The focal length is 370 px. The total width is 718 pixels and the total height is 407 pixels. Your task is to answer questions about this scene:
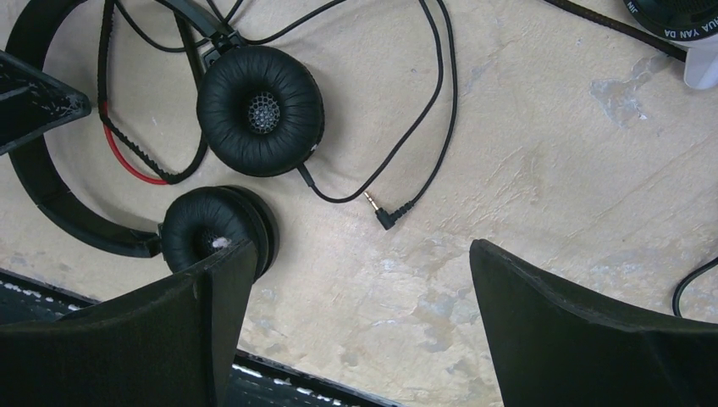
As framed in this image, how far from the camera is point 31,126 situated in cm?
19.4

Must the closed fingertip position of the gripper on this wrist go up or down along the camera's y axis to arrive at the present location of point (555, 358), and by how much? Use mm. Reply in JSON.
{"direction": "down", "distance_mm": 19}

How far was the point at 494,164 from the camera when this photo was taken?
22.5cm

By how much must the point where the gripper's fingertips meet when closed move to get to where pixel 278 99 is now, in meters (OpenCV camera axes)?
(-0.045, -0.074, 0.045)

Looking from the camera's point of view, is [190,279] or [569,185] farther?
[569,185]

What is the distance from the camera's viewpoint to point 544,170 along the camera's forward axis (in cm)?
22.3

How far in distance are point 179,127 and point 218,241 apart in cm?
7.9

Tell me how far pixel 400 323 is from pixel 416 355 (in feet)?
0.09

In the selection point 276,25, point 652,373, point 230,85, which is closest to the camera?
point 652,373

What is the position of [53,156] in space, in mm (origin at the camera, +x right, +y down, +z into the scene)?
(-214, -36, 249)

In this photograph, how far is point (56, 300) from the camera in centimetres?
27.7

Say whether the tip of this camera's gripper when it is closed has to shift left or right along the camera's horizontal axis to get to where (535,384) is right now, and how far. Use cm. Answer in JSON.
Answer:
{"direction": "right", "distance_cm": 4.5}

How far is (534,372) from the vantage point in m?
0.09

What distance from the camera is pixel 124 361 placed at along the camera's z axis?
0.226 feet

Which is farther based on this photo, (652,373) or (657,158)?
(657,158)

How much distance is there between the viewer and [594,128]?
215 millimetres

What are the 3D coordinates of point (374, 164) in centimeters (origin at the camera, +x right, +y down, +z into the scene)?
(0.5, -2.8, 23.2)

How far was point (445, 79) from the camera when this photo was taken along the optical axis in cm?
21.5

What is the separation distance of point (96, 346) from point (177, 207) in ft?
0.55

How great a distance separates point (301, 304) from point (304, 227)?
5.8 centimetres

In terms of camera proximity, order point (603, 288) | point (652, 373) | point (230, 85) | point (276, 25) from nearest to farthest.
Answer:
point (652, 373) → point (230, 85) → point (276, 25) → point (603, 288)

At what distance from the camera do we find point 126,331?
0.07m

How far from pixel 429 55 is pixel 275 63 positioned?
0.09 metres

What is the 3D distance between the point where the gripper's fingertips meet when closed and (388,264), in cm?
10.2

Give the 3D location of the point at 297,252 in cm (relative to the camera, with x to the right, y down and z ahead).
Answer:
(-4.7, 2.9, 25.2)

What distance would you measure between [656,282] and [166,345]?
0.28 metres

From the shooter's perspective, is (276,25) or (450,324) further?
(450,324)
